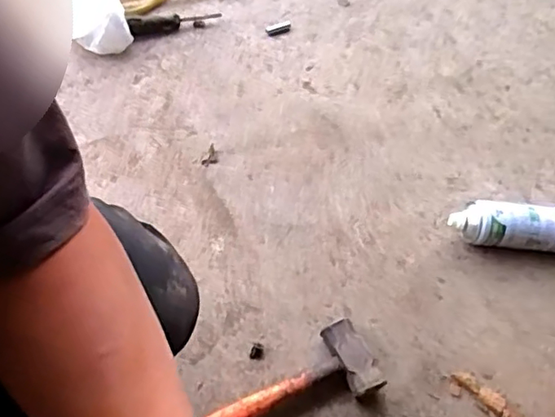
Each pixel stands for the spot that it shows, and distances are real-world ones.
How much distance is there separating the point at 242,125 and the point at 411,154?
11.08 inches

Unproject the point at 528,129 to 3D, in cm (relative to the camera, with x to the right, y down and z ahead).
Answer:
(42.0, -13.3, 99.3)

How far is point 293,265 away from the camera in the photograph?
0.821 meters

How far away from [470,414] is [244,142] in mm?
510

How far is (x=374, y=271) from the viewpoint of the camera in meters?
0.832

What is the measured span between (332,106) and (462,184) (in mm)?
246

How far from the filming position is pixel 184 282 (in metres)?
0.426

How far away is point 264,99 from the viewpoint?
0.975 metres

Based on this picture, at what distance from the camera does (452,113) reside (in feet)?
3.249

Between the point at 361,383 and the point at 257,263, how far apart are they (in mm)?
219

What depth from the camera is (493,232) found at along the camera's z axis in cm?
83.1

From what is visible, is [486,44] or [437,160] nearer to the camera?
[437,160]

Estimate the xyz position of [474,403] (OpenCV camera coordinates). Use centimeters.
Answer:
(25.1, 25.0, 75.2)

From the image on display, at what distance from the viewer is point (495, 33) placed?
110.9 centimetres

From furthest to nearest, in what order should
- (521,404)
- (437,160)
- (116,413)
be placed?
(437,160)
(521,404)
(116,413)

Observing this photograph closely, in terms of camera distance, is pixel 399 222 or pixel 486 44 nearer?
pixel 399 222

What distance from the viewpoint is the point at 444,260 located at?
0.853 m

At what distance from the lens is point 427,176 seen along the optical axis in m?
0.928

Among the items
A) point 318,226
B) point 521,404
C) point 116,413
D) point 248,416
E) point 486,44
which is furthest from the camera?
point 486,44

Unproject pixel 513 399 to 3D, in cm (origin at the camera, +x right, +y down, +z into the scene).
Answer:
(30.3, 24.6, 76.0)

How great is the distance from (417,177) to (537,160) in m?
0.212

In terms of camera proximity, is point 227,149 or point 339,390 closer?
point 339,390

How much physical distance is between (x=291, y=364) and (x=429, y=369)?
181mm
